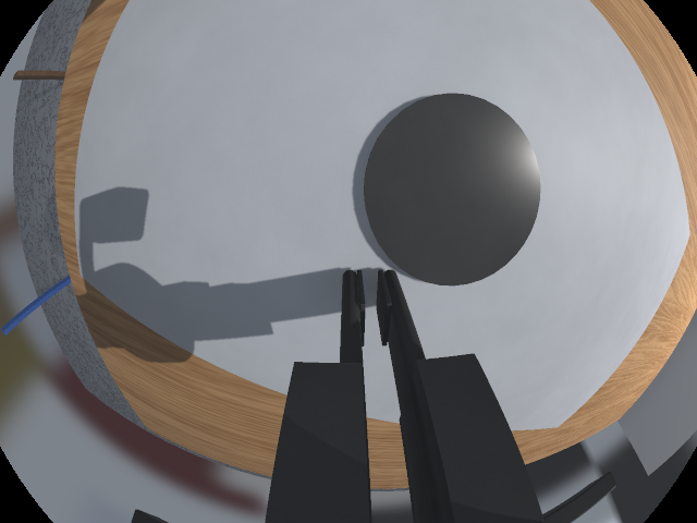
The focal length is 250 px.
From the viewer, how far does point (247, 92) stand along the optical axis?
85mm

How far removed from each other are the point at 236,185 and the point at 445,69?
11.0cm

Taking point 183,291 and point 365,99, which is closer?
point 365,99

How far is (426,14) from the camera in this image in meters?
0.067

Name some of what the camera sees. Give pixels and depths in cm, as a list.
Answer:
- coaster [452, 189]: 9.8 cm

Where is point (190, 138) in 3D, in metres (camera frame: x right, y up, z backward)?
(-0.078, 0.060, -0.092)

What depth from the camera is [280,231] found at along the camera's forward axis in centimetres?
11.1

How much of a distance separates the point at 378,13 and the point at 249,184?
101mm

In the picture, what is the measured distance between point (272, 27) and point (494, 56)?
0.104m

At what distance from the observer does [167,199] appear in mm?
104

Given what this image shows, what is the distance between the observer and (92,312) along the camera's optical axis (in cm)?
14.5

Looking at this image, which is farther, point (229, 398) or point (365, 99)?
point (229, 398)

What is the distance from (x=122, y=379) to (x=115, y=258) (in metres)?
0.204

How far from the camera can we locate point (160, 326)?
0.463 ft

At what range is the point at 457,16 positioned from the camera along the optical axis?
0.065m

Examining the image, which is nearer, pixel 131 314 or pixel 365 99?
pixel 365 99

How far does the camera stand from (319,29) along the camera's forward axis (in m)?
0.073

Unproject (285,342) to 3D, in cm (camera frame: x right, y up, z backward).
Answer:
(-3.8, -4.9, -13.9)
